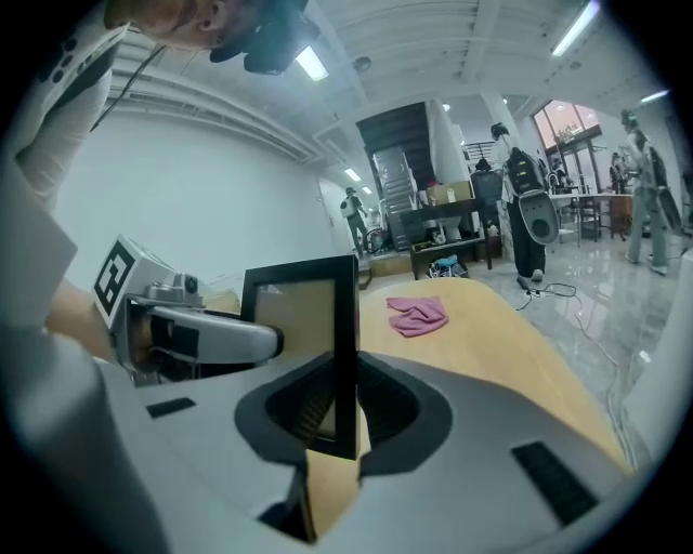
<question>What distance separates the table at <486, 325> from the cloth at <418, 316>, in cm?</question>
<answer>17.0 centimetres</answer>
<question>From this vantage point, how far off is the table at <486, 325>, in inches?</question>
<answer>11.8 inches</answer>
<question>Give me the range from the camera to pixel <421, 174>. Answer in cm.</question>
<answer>322.3 centimetres</answer>
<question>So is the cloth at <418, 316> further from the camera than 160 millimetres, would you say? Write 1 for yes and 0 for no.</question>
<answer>1</answer>
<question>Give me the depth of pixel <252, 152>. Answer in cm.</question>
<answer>181.7 centimetres</answer>
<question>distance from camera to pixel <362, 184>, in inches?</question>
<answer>197.3 inches</answer>
